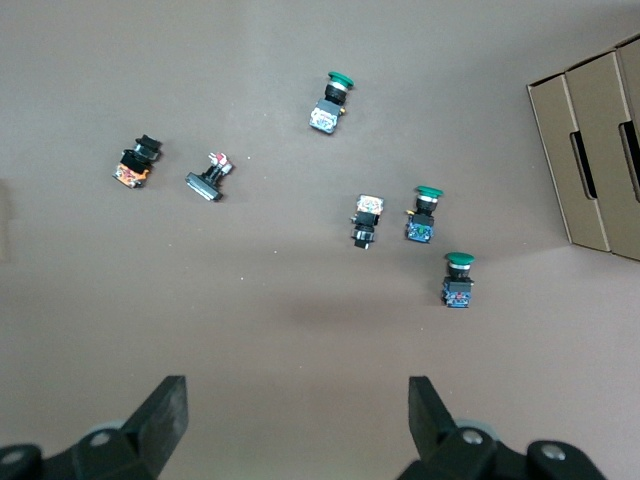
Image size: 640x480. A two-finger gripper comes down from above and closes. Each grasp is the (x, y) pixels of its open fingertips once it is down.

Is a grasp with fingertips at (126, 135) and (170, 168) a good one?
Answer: Yes

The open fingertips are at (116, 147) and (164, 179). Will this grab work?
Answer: Yes

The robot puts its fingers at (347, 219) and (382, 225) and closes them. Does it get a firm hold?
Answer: Yes

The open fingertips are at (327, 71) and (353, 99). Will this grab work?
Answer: Yes

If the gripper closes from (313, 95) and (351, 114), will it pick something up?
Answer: Yes

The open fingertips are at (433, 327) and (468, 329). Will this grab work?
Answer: No

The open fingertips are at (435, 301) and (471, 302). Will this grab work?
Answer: Yes

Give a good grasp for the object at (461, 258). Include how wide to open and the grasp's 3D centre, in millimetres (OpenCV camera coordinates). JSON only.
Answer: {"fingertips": [[437, 277], [476, 280]], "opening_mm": 59, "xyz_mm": [204, 57, 588]}

